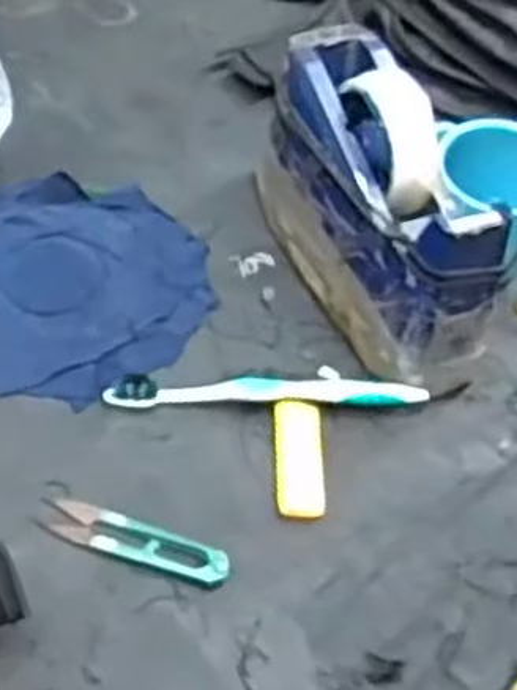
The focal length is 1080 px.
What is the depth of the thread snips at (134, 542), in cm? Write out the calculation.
Edge pixels: (42, 513), (229, 574)
True span across the line of sight: about 10.2 cm
Span in pixels = sqrt((229 - 42)^2 + (574 - 513)^2) = 197 px
Depth = focal length * true span / span in pixels = 1080 * 10.2 / 197 = 55.9 cm
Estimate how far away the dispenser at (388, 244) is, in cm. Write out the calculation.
Edge pixels: (282, 74), (478, 350)
True span across the line of sight: about 20.1 cm
Span in pixels = sqrt((478 - 282)^2 + (350 - 74)^2) = 339 px
Depth = focal length * true span / span in pixels = 1080 * 20.1 / 339 = 64.0 cm
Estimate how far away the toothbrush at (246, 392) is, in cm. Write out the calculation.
Edge pixels: (101, 394), (426, 390)
True span across the line of sight: about 18.6 cm
Span in pixels = sqrt((426 - 101)^2 + (394 - 390)^2) = 325 px
Depth = focal length * true span / span in pixels = 1080 * 18.6 / 325 = 61.8 cm
